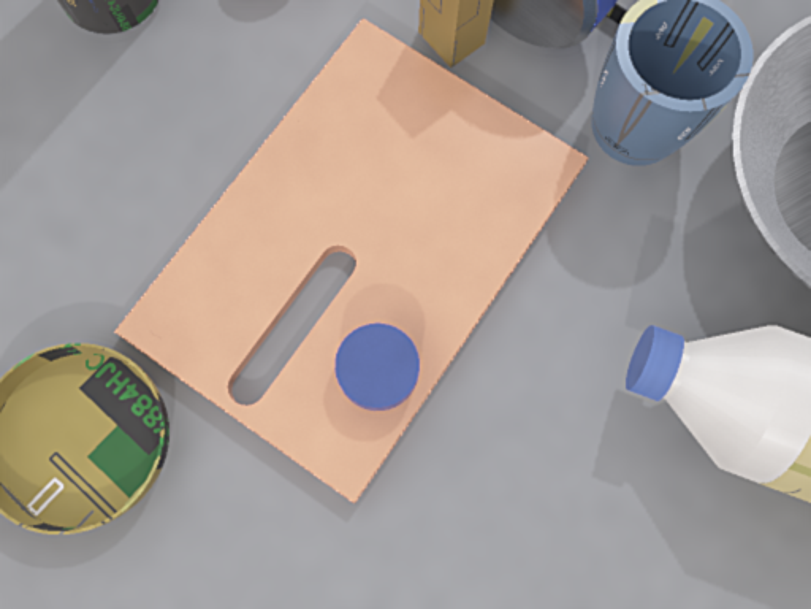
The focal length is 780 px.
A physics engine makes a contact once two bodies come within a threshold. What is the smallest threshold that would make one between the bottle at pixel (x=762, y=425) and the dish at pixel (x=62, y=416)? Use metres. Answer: 0.203
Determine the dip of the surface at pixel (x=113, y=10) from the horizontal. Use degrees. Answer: 90
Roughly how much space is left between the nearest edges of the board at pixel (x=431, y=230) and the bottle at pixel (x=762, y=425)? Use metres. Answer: 0.066
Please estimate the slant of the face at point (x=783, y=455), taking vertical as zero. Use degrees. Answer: 43
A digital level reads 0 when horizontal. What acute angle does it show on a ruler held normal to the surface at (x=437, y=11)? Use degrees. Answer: 0
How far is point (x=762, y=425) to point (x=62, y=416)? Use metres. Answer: 0.300
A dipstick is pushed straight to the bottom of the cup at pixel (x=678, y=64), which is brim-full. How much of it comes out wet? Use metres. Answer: 0.065
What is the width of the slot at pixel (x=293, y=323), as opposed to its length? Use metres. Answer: 0.018
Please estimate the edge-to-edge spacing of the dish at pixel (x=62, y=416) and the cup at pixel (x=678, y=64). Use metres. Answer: 0.240
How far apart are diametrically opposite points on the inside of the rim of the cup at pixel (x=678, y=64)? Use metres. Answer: 0.048
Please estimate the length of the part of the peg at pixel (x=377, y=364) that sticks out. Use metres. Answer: 0.015
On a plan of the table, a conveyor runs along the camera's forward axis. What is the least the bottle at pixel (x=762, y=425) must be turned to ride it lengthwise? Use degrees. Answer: 72
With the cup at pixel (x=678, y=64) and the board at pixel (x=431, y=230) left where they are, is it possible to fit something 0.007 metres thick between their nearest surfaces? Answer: Yes
